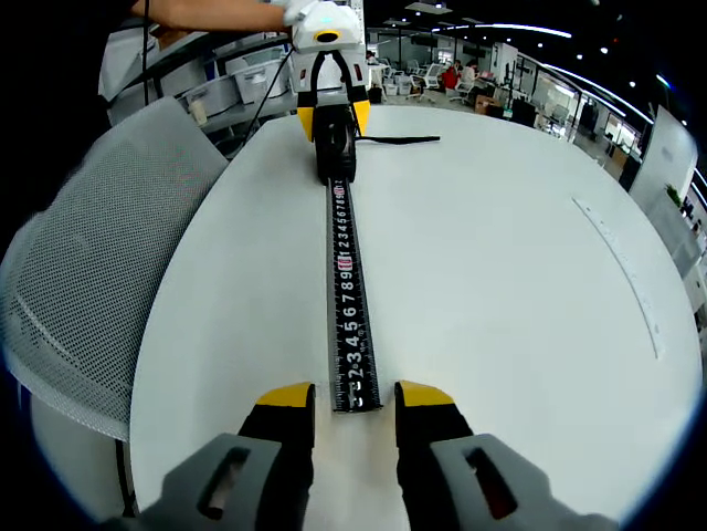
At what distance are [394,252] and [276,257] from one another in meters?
0.099

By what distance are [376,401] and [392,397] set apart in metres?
0.017

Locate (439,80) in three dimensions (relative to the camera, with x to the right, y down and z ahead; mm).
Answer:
(1579, -3712, 3145)

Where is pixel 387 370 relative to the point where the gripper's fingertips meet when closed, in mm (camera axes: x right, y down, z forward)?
(14, -3, 7)

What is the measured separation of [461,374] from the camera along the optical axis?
0.126 metres

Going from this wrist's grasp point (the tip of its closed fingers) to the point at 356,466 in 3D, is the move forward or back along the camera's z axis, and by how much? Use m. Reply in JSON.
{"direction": "back", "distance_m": 0.029}

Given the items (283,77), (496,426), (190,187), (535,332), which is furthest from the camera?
(283,77)

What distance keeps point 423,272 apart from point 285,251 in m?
0.116

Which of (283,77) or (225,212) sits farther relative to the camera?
(283,77)

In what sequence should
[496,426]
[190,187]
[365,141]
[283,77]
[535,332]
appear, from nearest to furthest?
[496,426] < [535,332] < [190,187] < [365,141] < [283,77]

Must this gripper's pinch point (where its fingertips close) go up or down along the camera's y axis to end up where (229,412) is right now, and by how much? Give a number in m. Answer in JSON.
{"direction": "down", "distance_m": 0.027}

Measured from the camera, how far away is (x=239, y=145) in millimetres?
1209

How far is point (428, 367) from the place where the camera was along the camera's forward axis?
13.1 centimetres

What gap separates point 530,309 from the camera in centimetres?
14.8

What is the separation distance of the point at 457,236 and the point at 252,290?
0.598 feet

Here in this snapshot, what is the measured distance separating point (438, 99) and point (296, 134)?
14.698 ft

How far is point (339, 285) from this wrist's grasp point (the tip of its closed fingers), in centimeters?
6.4

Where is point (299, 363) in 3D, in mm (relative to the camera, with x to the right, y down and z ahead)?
(-36, 56, 136)

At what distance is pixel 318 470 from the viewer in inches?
3.74

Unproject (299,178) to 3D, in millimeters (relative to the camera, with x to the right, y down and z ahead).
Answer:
(-71, -118, 269)

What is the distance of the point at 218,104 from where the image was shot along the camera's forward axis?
0.902 metres

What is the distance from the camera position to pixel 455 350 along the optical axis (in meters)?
0.136

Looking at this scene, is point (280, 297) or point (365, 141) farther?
point (365, 141)

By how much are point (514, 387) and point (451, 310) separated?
7.3 cm

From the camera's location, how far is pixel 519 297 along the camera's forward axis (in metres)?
0.155

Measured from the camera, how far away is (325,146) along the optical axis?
22.2cm

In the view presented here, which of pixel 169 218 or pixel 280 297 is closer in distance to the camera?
pixel 280 297
